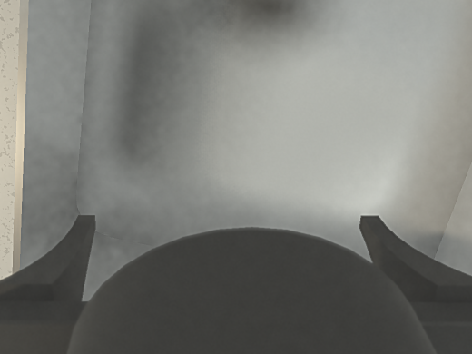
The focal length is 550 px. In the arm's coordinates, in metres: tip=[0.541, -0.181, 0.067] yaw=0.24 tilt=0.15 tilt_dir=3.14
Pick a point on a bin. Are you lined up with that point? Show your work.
Bin: pixel (259, 90)
Going straight down, the gripper lands at: (250, 69)
Gap right in the image ≈ 0.005 m
Gap up in the image ≈ -0.012 m
Image right, in the arm's axes = (cos(yaw), sin(yaw)) = (cos(0.24), sin(0.24)) = (0.971, 0.238)
Image up, in the arm's axes = (-sin(yaw), cos(yaw)) = (-0.238, 0.971)
Move = gap right · image right + gap up · image up = 0.005 · (0.971, 0.238) + (-0.012) · (-0.238, 0.971) = (0.008, -0.010) m
New position = tip + move = (0.541, -0.181) + (0.008, -0.010) = (0.549, -0.191) m
Distance to move = √(0.008² + (-0.010)²) = 0.013 m
Lined up (within 0.02 m)? 0.013 < 0.02, so yes
